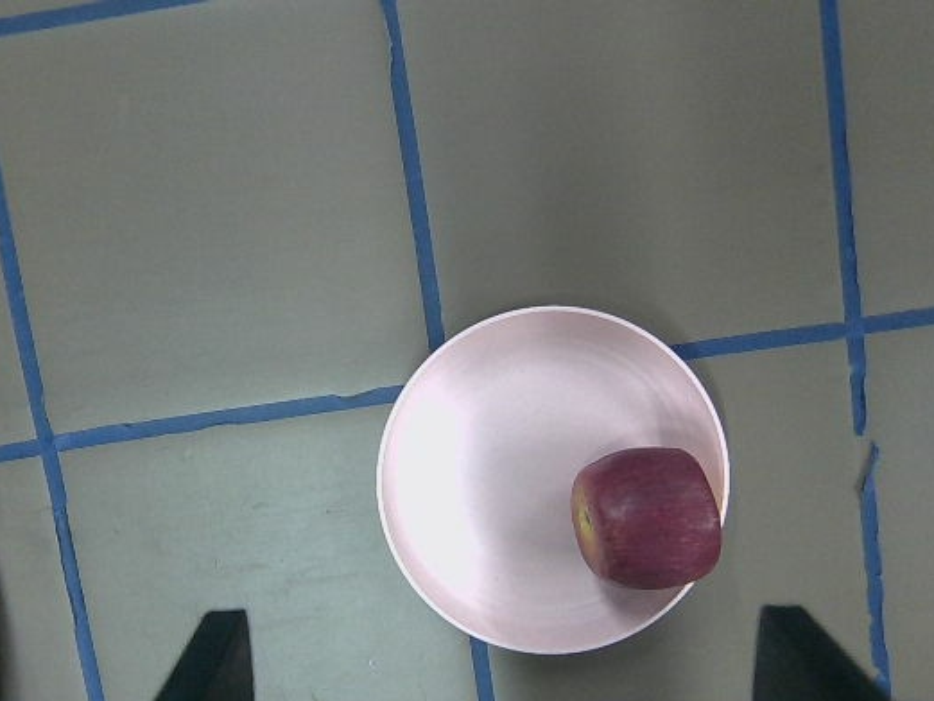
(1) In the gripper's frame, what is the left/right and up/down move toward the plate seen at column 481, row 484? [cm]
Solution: Right: 0.4 cm and down: 6.4 cm.
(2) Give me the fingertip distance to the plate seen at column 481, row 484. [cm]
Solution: About 33.4 cm.
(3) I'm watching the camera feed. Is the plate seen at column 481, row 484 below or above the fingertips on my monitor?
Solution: Above.
